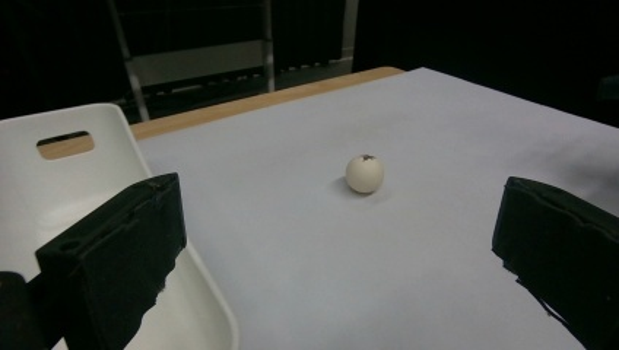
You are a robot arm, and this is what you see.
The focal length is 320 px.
Operator: Moving the ball horizontally to reach the bin near (44, 181): right or left?
Robot: Left.
Operator: Is the ball wider than what fits between fingers that open to 2in?
Robot: Nope.
